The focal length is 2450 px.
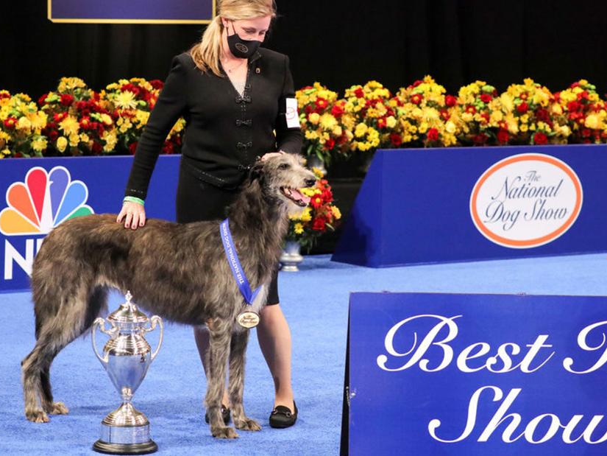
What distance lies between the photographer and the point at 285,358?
9.11 m

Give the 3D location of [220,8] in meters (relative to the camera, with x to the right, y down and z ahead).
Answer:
(-0.29, -0.77, 8.61)

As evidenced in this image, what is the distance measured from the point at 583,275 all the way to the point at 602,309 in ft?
28.0

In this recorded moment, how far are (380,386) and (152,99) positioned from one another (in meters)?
8.12

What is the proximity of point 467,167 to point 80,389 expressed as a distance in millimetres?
6991

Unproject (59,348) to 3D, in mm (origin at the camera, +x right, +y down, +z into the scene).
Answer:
(-888, 439, 8928)

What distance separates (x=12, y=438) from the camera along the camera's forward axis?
8498 millimetres

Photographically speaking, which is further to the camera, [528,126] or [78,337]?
[528,126]

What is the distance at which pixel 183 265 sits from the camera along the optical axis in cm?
860

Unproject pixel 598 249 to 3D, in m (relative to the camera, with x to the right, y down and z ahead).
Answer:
(2.15, 0.16, 17.85)

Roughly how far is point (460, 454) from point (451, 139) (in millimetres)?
9569

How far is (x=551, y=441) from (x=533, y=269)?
890cm

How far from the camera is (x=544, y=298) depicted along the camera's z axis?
745 centimetres

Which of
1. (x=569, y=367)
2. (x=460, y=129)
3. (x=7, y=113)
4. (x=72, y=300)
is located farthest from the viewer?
(x=460, y=129)

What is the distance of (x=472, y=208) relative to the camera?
16677 mm

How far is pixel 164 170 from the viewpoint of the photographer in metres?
14.9

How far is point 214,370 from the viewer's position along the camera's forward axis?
27.8ft

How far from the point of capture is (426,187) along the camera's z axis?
16.4m

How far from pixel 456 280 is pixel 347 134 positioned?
1.51 metres

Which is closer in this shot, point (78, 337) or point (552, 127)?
point (78, 337)

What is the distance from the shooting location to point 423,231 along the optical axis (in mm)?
16498

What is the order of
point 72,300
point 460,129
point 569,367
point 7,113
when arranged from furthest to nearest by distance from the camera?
point 460,129 > point 7,113 > point 72,300 > point 569,367
